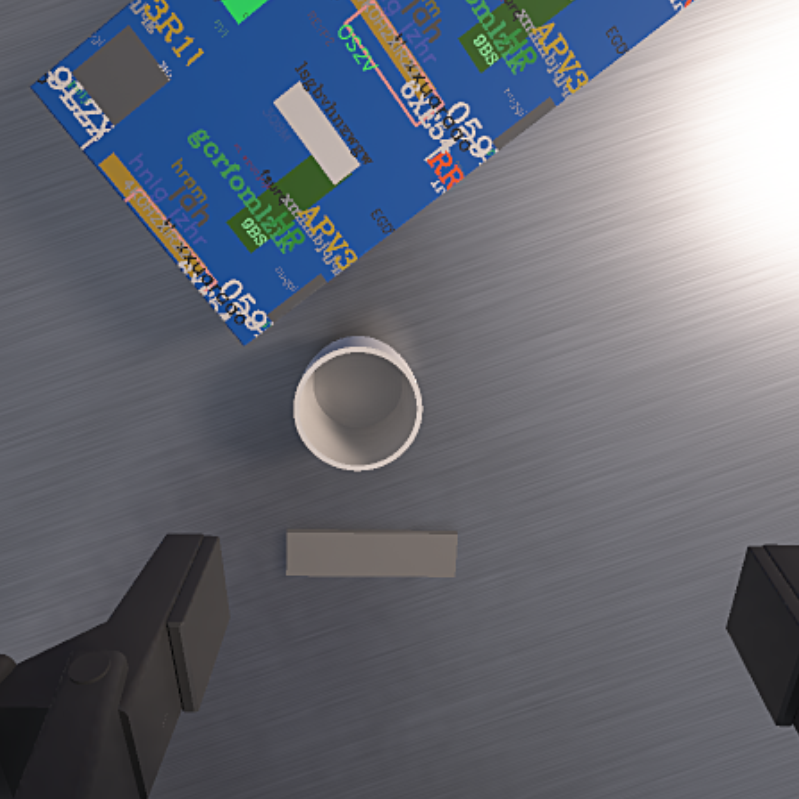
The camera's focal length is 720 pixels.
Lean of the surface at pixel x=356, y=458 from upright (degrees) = 3
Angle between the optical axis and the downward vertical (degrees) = 15
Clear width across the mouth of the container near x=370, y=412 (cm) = 5.6
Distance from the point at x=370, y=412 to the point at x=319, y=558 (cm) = 9.2
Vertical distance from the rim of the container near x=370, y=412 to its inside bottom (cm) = 5.2
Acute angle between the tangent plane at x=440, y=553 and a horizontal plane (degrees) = 0
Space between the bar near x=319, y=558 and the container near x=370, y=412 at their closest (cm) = 5.9
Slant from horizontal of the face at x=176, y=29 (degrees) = 0
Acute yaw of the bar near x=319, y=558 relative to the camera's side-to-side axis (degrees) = 2
